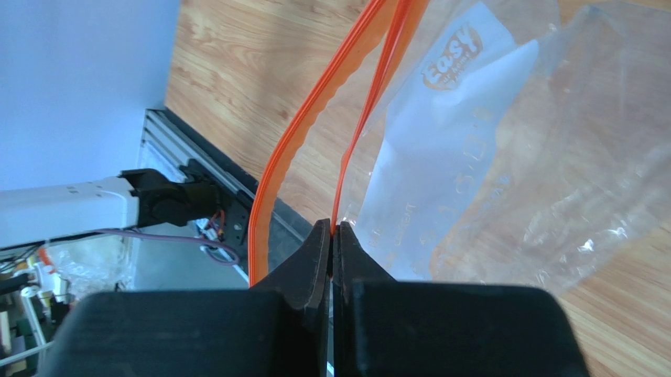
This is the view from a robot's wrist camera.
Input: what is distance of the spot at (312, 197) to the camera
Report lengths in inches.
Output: Approx. 18.1 inches.
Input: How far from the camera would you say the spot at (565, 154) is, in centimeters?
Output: Approx. 27.6 centimeters.
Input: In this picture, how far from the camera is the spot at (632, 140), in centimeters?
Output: Approx. 25.0 centimeters.
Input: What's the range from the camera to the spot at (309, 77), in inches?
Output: Approx. 17.5 inches.
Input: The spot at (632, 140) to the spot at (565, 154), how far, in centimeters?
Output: Approx. 4.2 centimeters.
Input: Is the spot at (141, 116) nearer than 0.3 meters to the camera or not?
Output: No.
